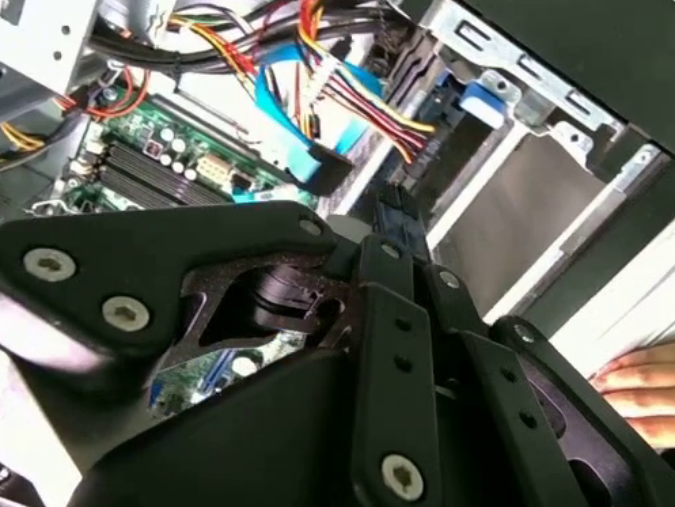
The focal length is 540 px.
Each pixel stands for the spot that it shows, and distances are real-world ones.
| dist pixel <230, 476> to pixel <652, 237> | 8 inches |
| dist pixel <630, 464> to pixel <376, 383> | 2 inches |
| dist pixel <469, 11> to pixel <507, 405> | 5 inches |
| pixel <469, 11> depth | 7 inches |
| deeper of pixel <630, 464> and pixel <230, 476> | pixel <630, 464> |
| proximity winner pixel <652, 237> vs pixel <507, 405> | pixel <507, 405> |
